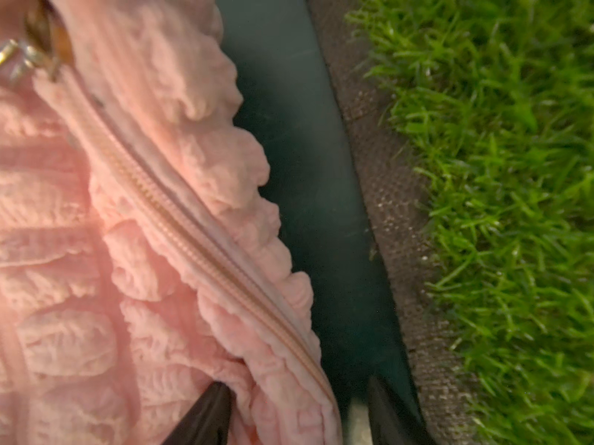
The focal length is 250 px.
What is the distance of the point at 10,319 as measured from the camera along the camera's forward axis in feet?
0.222

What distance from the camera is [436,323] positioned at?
3.15 inches

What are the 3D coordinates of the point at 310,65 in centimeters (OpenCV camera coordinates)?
(0.5, -5.4, 9.6)

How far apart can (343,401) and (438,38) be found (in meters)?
0.121

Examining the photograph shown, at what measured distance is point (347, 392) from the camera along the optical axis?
9.2 centimetres

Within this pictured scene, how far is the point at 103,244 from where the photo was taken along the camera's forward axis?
75 mm

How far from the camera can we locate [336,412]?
82 millimetres

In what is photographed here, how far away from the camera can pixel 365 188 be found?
88 mm

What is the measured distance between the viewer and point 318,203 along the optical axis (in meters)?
0.096

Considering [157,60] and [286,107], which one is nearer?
[157,60]

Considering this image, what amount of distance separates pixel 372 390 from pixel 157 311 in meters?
0.073

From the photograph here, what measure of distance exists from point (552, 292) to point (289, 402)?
0.082 meters

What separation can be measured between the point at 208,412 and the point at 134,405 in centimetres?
2.3

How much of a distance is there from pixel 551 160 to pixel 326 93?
0.070m

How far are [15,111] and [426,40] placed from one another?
11.6 centimetres

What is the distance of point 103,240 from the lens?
0.075 m

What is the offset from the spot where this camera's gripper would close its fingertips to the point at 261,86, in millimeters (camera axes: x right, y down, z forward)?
(-15, -108, 13)

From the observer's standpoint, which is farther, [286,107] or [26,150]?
[286,107]

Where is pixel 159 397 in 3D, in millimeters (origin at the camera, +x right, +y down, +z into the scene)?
(-42, 50, 74)

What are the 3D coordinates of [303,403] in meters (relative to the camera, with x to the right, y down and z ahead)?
(0.002, 0.055, 0.077)

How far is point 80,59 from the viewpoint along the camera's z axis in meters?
0.061

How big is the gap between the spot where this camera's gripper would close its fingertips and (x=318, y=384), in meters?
0.016

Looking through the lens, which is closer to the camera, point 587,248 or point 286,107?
point 587,248

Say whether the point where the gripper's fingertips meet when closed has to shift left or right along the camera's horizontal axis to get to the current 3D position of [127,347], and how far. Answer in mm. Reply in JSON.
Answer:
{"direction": "left", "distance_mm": 53}
